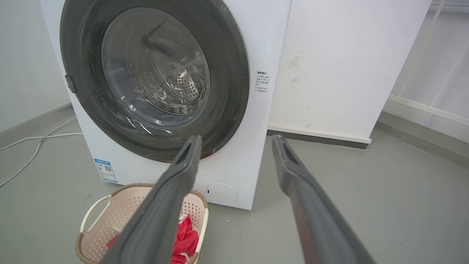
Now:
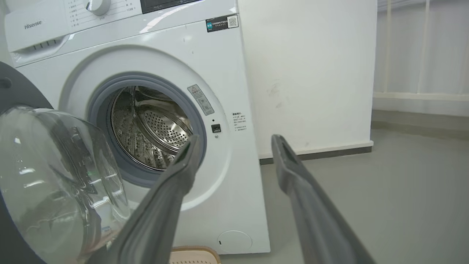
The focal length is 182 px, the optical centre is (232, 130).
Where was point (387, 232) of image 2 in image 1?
[358, 220]
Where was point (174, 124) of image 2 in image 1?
[185, 71]
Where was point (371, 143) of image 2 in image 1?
[369, 141]
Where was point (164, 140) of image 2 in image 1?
[171, 85]
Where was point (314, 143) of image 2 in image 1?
[316, 127]
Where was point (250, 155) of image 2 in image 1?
[262, 121]
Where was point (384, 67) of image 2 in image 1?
[408, 70]
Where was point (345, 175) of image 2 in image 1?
[335, 163]
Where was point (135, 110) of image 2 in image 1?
[147, 45]
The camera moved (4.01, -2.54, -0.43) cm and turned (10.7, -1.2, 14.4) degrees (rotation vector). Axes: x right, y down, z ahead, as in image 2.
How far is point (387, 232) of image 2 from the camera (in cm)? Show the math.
Same point in image 1: (358, 220)
Lens distortion: too large to triangulate
Depth by eye ~ 60.2 cm
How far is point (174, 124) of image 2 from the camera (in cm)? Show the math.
Same point in image 1: (185, 71)
Lens distortion: small
Without the rotation = (185, 71) rotated by (-10.7, 1.2, -14.4) degrees = (182, 119)
Shift in x = 182 - 174 = 8 px, too small to triangulate
Depth by eye ~ 87.9 cm
